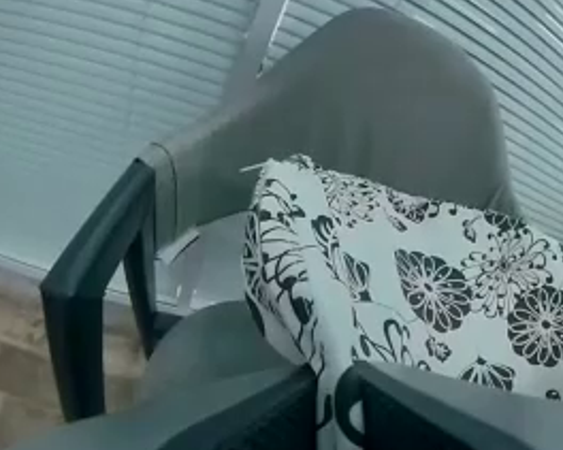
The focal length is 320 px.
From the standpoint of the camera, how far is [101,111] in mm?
522

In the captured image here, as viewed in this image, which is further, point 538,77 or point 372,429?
point 538,77

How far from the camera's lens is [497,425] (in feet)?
0.198

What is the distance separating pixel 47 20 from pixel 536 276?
2.468 feet

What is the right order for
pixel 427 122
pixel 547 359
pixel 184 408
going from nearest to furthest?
pixel 184 408 < pixel 547 359 < pixel 427 122

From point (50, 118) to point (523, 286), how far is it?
0.752m

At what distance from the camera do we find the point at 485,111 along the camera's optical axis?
1.195ft

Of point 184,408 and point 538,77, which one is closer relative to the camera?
point 184,408

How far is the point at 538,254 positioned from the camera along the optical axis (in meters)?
0.249

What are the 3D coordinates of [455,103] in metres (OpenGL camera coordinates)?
(0.221, 0.157, -0.359)

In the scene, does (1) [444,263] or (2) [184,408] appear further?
(1) [444,263]

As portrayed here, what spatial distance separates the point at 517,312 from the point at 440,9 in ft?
1.534

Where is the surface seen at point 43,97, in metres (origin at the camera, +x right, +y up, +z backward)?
(-0.437, 0.223, -0.503)

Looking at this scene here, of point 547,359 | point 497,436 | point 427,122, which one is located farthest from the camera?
point 427,122

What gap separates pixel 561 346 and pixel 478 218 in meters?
0.136

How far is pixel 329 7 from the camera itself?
1.390 feet

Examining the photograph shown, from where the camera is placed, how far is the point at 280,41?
0.455 metres

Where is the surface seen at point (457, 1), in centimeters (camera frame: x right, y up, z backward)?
(27.4, 36.3, -40.2)

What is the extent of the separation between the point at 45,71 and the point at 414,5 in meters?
0.630

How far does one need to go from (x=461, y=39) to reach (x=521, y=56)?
0.444 feet

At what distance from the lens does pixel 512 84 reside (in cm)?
47.9

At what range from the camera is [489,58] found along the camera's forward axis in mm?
455

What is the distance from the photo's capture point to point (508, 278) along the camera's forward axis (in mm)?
245
